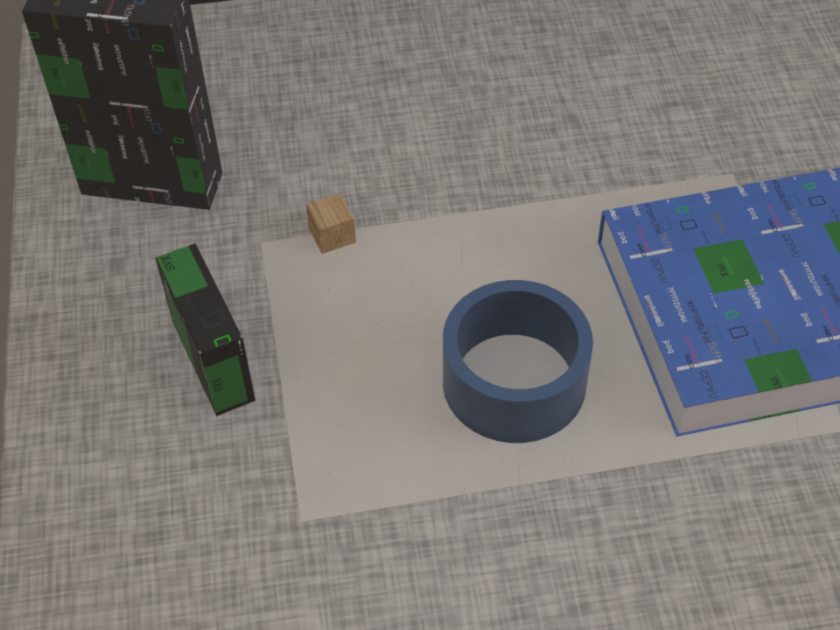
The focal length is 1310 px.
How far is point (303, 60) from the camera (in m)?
1.04
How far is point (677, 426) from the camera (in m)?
0.83
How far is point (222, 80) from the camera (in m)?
1.03
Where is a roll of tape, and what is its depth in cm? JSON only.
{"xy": [521, 318], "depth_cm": 86.4}
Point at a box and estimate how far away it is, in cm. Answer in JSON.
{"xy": [129, 97], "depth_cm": 87.0}
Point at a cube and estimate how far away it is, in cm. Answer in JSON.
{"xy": [331, 223], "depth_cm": 90.6}
